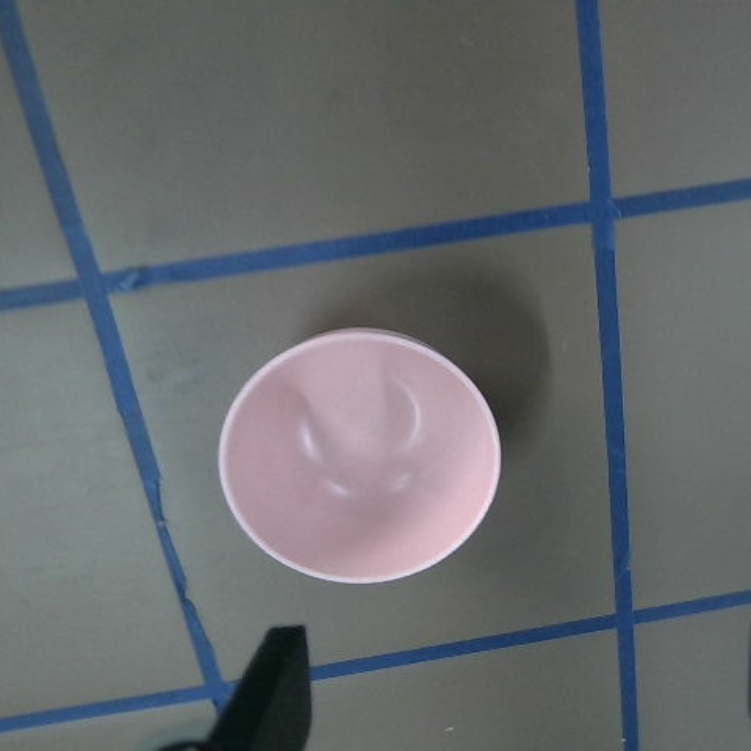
Query: Side offset from my fingertips to the bowl near (357,456)?
(A) right: 0.071m
(B) left: 0.071m
Result: B
Query: What is the projected distance from the fingertips to the bowl near (357,456) along the approach direction?
(A) 0.317m
(B) 0.083m
(C) 0.203m
(D) 0.130m
Result: C
